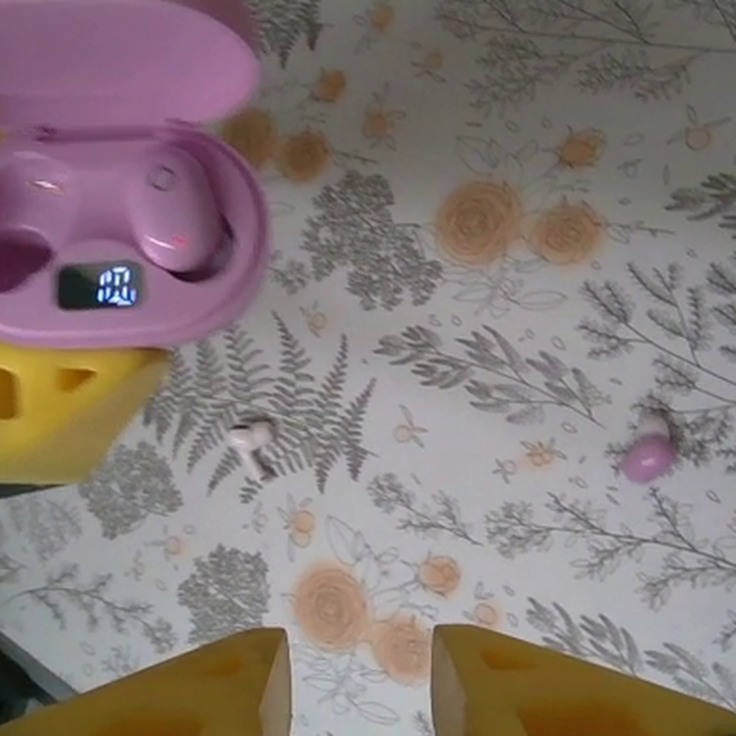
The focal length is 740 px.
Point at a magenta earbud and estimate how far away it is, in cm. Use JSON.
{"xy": [651, 455], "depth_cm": 29.5}
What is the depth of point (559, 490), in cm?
31.2
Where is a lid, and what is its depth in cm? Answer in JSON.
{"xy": [40, 36], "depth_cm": 11.7}
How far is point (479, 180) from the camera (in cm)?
34.6
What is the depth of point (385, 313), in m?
0.36
